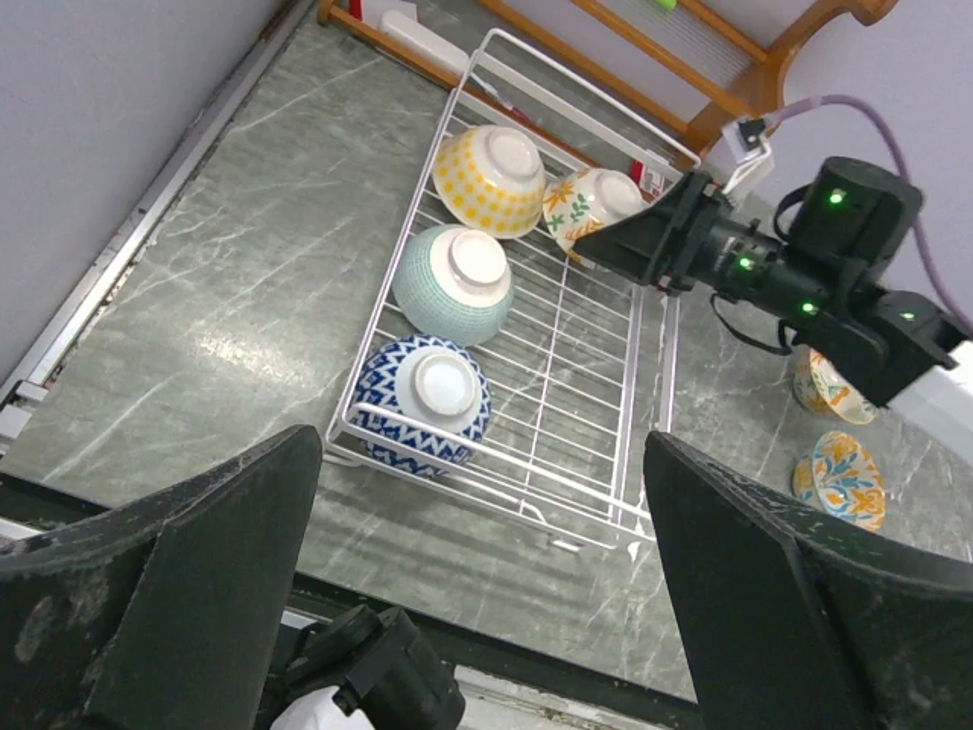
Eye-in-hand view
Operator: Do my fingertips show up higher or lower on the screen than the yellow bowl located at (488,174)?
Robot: Lower.
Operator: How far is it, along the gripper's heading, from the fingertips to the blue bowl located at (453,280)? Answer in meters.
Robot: 0.283 m.
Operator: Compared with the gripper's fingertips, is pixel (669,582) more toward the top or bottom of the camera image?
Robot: Bottom.
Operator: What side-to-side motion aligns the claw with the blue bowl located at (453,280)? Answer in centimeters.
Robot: Left: 3.0 cm.
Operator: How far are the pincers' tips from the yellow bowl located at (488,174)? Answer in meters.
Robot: 0.437 m.
